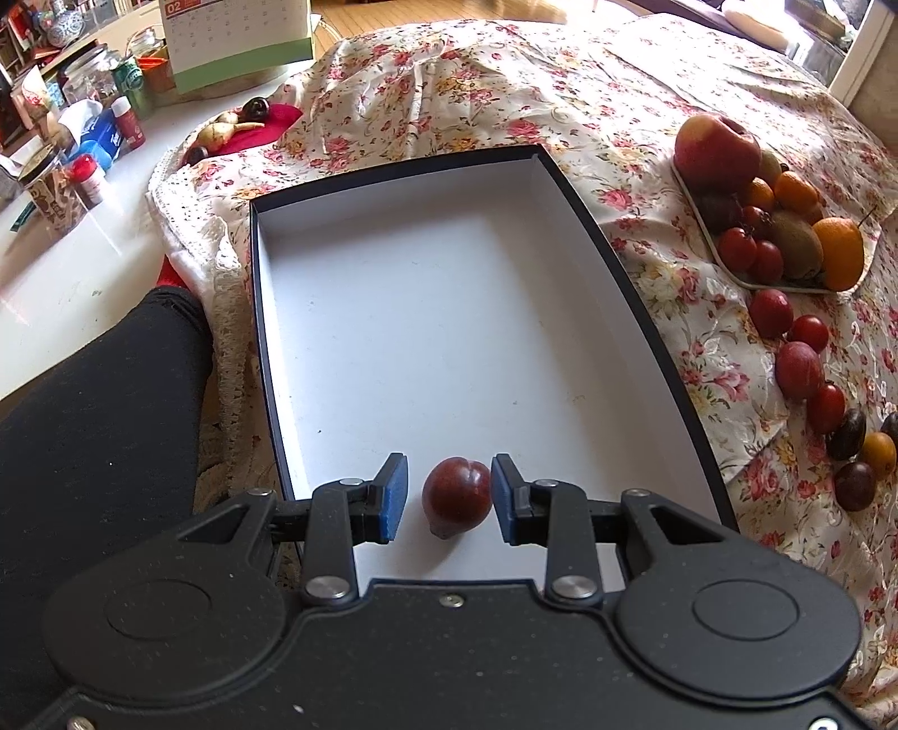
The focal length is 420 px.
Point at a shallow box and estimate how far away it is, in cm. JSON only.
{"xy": [589, 248], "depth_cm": 25.5}
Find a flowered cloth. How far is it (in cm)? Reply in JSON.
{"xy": [449, 96], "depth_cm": 35.6}
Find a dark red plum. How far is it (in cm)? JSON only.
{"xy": [457, 497], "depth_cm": 18.8}
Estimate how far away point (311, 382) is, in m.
0.24
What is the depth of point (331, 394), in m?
0.23
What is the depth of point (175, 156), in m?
0.44
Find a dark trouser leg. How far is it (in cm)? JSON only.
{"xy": [95, 416], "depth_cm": 13.4}
